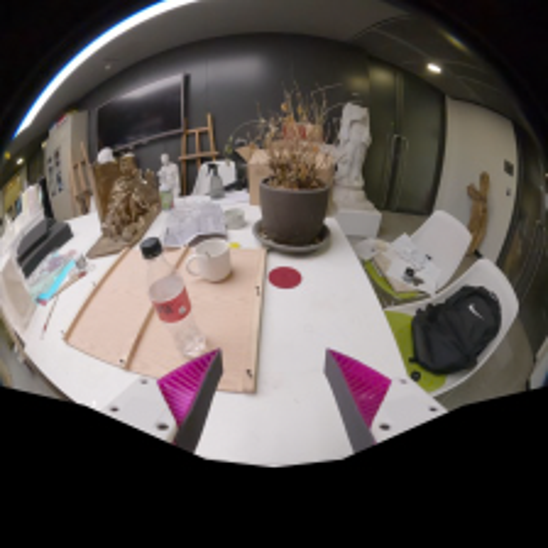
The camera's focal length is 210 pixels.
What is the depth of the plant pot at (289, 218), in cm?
64.7
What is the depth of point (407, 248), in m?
1.199
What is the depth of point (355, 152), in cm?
184.6
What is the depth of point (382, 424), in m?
0.061
